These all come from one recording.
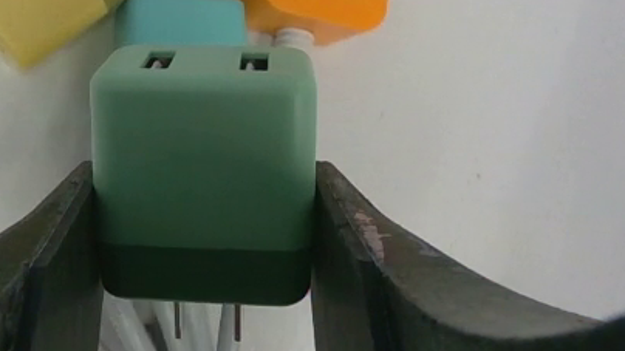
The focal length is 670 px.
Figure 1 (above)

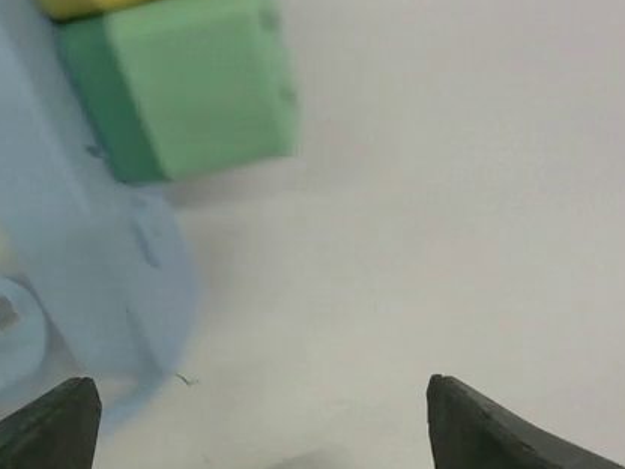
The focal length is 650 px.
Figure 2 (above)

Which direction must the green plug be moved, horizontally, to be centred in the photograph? right
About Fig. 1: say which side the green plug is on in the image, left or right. left
